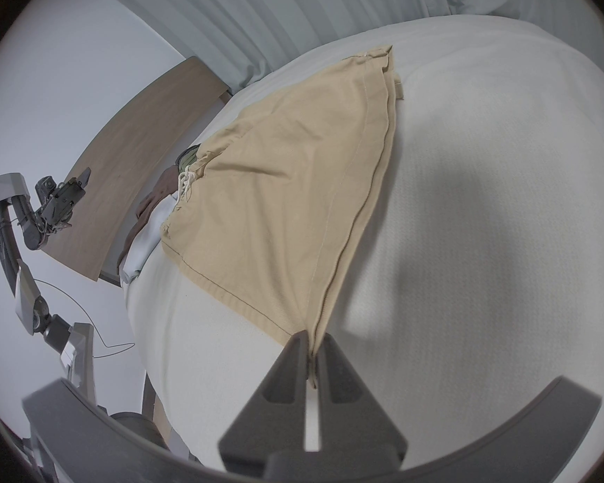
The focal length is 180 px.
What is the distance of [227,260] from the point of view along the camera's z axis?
16.5 cm

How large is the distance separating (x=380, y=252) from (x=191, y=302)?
0.204m

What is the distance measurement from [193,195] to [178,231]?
0.084m

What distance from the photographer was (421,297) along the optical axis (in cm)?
7.7

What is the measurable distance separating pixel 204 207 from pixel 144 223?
1.280 feet

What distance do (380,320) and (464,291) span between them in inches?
1.76

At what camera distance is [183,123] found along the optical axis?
0.877 metres

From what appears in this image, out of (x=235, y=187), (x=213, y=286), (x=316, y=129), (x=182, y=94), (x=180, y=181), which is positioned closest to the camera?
(x=316, y=129)

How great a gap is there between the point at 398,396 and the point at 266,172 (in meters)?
0.204

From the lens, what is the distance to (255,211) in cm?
16.2

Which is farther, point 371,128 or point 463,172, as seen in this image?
point 371,128

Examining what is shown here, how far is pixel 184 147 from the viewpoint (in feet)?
3.008

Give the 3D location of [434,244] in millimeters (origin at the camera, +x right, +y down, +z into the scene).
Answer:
(70, 2, 82)

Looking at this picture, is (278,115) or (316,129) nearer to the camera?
(316,129)

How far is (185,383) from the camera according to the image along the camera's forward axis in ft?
0.461

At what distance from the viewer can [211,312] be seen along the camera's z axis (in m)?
0.156

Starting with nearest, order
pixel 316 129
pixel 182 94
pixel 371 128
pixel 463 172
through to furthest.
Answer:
pixel 463 172 < pixel 371 128 < pixel 316 129 < pixel 182 94

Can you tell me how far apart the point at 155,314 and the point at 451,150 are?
0.413 metres

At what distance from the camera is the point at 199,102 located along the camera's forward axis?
923mm

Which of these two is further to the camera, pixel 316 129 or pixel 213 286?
pixel 213 286

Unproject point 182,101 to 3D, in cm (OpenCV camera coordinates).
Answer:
(-76.8, -88.4, 84.0)

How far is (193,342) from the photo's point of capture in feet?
0.515

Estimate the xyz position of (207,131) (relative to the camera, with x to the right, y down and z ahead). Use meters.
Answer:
(-0.489, -0.561, 0.777)
